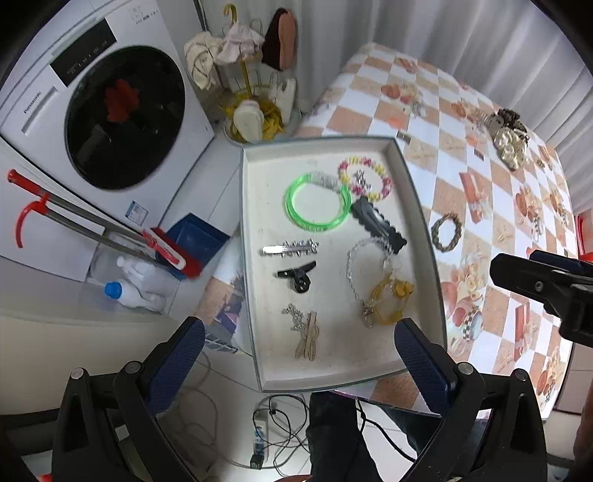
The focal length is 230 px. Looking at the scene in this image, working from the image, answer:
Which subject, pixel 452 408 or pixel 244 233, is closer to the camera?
pixel 452 408

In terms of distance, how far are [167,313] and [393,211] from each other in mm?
886

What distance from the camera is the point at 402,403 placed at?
0.22 metres

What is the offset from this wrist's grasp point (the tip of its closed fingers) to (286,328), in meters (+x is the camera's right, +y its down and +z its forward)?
(-0.014, 0.047, 0.112)

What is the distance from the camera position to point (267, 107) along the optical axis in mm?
884

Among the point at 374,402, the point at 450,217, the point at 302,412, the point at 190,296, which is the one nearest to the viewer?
the point at 374,402

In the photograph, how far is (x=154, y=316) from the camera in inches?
27.38

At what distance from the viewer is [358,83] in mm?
348

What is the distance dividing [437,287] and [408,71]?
1.679 feet

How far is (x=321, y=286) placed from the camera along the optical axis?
25.2 cm

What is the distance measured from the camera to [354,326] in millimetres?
241

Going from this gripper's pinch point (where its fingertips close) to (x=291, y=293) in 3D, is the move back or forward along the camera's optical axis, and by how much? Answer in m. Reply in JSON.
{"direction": "forward", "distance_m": 0.120}

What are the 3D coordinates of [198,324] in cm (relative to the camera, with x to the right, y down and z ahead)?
(-4.8, 3.4, 9.7)

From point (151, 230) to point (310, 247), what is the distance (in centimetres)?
74.2

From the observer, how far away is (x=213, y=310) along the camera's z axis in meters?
0.26

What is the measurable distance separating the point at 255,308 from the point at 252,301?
0.01m

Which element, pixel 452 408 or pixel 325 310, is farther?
pixel 325 310

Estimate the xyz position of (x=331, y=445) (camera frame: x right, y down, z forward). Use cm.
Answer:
(5.8, 34.7, 30.5)

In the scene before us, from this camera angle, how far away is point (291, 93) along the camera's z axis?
79.9 centimetres

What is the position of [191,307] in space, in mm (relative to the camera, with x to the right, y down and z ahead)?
(-418, 208, 806)

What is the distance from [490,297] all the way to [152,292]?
94.9 centimetres

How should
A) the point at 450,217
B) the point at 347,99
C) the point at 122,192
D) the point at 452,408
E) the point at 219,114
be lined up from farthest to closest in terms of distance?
1. the point at 219,114
2. the point at 122,192
3. the point at 347,99
4. the point at 450,217
5. the point at 452,408

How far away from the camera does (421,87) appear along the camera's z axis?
0.36 metres

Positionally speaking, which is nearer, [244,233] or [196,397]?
[244,233]

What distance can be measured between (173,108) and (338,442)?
3.508 feet

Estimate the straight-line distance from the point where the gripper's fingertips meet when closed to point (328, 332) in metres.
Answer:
0.13

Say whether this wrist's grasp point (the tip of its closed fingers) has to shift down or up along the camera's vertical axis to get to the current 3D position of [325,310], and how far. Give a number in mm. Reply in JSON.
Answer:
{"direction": "down", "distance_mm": 27}
